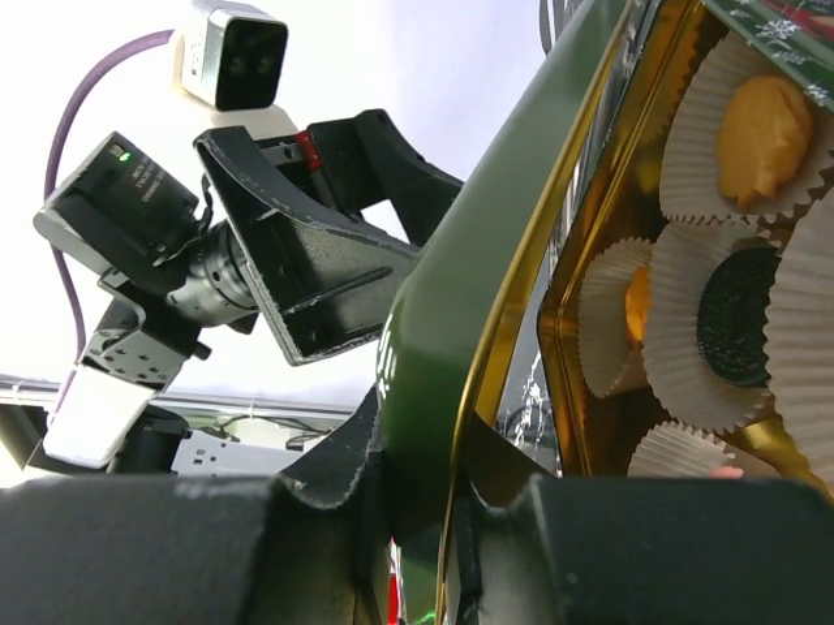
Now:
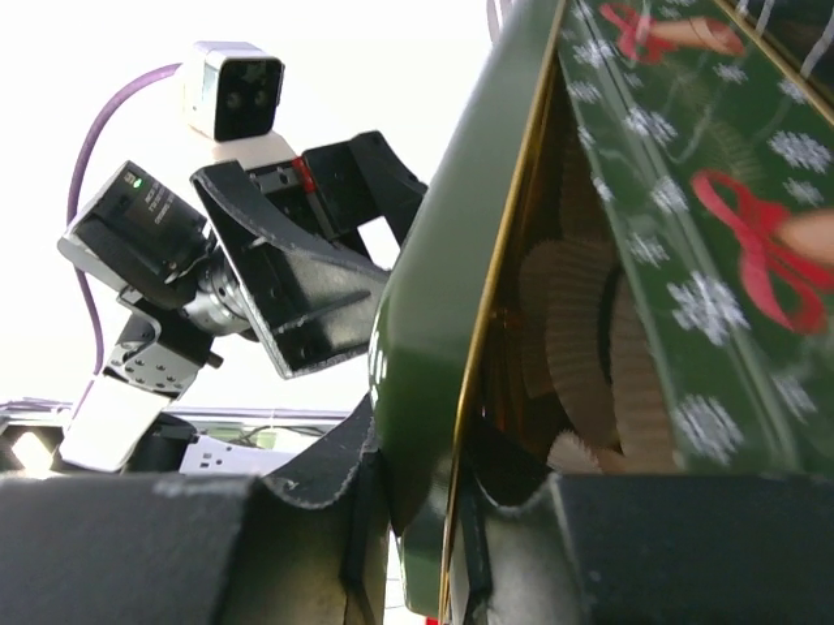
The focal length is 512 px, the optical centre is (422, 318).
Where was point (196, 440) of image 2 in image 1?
[189, 435]
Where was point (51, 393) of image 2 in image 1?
[13, 370]
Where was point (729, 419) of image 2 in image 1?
out of view
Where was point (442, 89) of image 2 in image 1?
[466, 85]
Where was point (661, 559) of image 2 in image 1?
on the gripper
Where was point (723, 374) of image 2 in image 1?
out of view
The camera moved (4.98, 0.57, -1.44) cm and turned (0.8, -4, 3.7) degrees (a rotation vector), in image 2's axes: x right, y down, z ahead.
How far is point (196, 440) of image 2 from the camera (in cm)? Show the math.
Same point in image 1: (189, 435)
Lens distortion: small
With the camera's turn undone = (189, 435) rotated by (-0.8, 4, -3.7) degrees = (238, 452)
Disparity in x = 238 − 196 = 42 px
Pixels from centre = 238 − 422 = -184 px
Depth = (focal length × move right − pixels from centre × move ahead) / disparity = (512 × 4.98 − (-184) × (-1.44)) / 42 = (2549.76 − 264.96) / 42 = 2284.8 / 42 = 54.4 cm
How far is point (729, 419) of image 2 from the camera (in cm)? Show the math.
Same point in image 1: out of view, so can't triangulate
Estimated depth ≈ 6.2 cm
